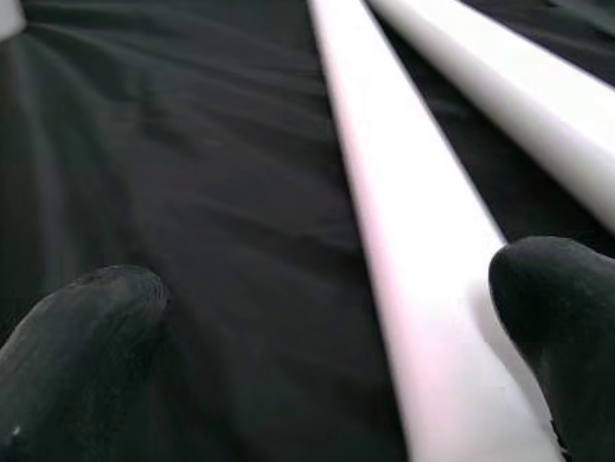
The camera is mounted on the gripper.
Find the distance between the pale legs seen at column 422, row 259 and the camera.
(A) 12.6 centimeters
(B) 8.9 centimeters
A
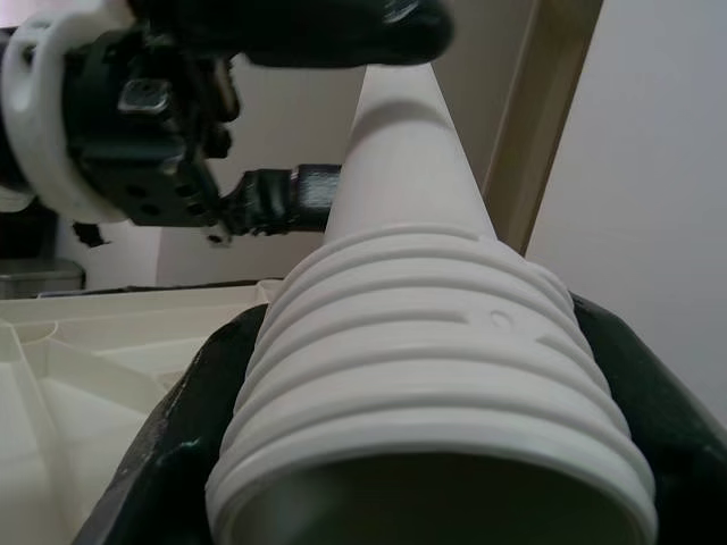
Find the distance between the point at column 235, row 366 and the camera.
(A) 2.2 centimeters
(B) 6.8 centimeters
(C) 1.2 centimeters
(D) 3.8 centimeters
B
